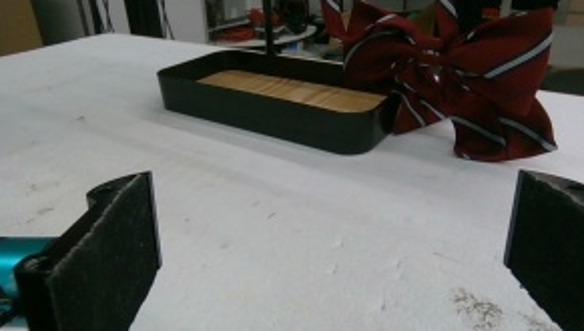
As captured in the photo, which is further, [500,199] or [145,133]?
[145,133]

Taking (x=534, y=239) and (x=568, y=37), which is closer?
(x=534, y=239)

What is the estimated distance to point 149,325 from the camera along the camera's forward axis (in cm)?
16.9

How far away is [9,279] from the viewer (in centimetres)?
6.7

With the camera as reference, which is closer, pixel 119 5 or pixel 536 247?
pixel 536 247

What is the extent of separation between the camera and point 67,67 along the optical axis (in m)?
0.516

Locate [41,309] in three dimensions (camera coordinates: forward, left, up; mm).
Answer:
(61, 36, -21)

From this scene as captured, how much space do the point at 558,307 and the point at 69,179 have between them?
10.64 inches

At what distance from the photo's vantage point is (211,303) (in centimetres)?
17.8

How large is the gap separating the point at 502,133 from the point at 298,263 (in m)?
0.165

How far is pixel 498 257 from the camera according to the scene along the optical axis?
0.197 meters

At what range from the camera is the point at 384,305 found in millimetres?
174

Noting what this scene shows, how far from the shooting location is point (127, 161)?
29.2 cm

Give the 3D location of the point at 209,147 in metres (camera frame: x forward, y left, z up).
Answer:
(0.307, 0.058, 0.013)

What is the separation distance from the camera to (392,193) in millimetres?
247

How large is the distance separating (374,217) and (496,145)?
0.109 m

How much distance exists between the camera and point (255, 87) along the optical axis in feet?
1.292

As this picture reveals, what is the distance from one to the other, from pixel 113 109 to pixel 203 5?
2.404 metres

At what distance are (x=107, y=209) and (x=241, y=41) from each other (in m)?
2.947

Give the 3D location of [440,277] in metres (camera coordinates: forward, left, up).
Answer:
(0.188, -0.064, -0.049)

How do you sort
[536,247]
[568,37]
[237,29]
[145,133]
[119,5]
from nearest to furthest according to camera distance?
[536,247]
[145,133]
[119,5]
[568,37]
[237,29]

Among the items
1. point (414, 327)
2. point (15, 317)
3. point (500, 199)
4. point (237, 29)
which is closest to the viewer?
point (15, 317)

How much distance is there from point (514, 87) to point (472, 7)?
254.6 cm
